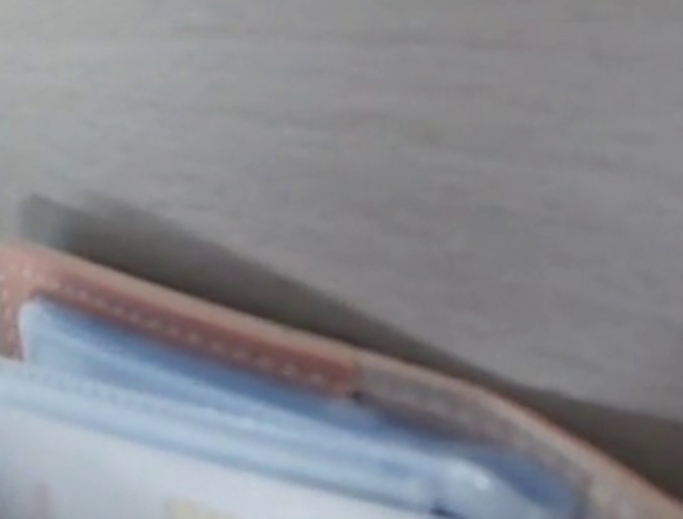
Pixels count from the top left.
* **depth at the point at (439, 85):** 0.070 metres
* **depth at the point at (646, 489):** 0.066 metres
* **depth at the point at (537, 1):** 0.062 metres
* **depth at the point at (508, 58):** 0.065 metres
